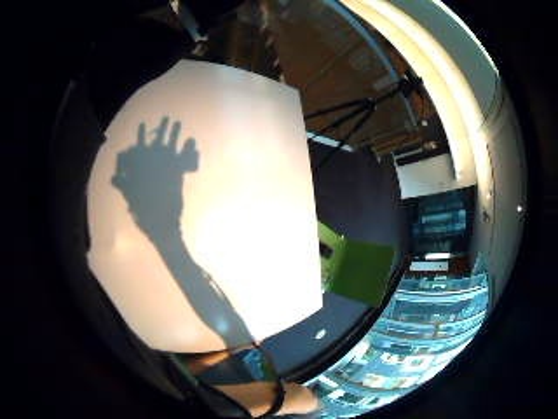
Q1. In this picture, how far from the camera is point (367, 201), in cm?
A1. It's 214 centimeters away.

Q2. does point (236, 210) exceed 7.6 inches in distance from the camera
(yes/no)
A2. Yes

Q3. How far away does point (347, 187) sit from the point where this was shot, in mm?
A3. 1858 millimeters.

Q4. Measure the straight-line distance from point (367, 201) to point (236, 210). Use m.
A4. approx 2.48 meters

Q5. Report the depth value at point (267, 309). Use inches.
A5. Estimated at 11 inches.

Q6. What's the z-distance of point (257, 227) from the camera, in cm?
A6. Estimated at 29 centimeters.

